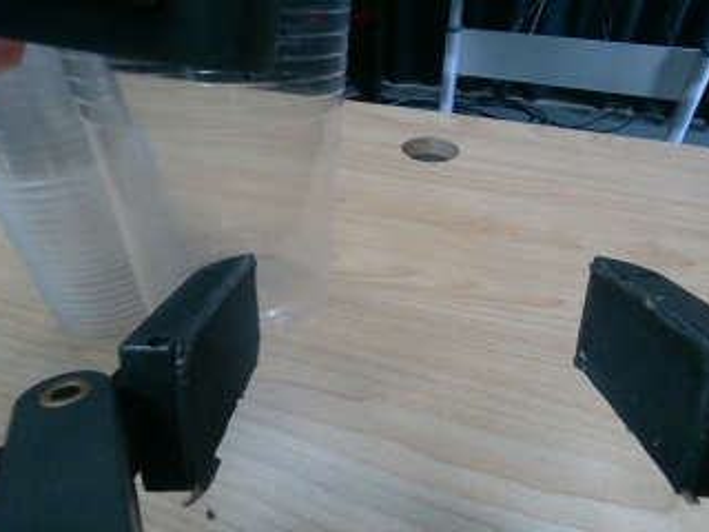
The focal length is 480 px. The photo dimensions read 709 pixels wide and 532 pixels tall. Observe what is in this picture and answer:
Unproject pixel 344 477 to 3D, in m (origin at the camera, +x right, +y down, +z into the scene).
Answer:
(-0.004, 0.084, 0.191)

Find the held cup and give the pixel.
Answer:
(269, 167)

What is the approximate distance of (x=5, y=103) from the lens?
178 millimetres

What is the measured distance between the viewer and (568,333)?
0.248 meters

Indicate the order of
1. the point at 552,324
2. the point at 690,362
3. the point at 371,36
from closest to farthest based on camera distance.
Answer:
1. the point at 690,362
2. the point at 552,324
3. the point at 371,36

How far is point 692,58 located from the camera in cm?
136.7

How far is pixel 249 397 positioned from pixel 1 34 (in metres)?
0.181

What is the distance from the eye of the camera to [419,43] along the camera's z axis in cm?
209.5

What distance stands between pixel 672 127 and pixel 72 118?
5.658 ft

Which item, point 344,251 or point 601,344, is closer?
point 601,344

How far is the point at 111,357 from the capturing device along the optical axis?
0.240 m

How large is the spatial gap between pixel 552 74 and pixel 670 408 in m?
1.699

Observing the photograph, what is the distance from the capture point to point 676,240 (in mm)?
309

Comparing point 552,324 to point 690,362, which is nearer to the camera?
point 690,362

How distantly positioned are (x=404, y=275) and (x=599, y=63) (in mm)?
1524

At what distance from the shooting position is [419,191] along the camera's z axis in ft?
1.182

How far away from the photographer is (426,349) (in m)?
0.242

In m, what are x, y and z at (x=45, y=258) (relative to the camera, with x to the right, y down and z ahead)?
(-0.136, -0.003, 0.215)
